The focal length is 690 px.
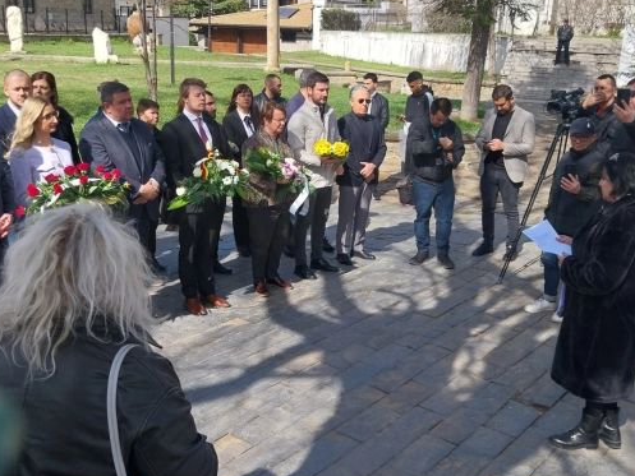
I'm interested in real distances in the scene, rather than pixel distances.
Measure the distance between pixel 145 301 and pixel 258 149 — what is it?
4.43m

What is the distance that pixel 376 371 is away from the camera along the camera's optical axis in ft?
17.2

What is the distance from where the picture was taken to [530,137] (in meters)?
7.32

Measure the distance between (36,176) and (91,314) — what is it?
369 centimetres

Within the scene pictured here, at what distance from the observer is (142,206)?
6.10 m

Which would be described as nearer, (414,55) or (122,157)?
(122,157)

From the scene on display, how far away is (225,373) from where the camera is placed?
520 cm

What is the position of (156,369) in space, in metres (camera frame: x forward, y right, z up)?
(1.90, -0.44, -0.36)

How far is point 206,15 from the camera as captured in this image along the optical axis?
48155mm

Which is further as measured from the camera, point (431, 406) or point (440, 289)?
point (440, 289)

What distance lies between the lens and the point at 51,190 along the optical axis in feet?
16.1

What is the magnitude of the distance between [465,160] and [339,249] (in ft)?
18.6

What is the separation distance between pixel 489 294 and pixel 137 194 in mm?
3544

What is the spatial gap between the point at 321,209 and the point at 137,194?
2.12 metres

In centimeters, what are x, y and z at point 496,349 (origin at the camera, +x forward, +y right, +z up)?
(570, 148, -92)

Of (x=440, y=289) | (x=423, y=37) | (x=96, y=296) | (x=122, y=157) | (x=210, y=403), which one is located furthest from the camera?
(x=423, y=37)

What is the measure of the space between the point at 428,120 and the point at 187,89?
257 cm

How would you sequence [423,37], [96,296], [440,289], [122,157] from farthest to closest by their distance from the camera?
1. [423,37]
2. [440,289]
3. [122,157]
4. [96,296]

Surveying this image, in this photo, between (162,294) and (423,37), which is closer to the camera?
(162,294)

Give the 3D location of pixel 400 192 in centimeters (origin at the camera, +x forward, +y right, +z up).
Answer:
(1035, 125, 69)

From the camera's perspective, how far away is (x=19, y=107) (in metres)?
5.71

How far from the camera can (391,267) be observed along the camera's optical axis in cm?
759

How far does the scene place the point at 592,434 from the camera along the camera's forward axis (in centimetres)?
425
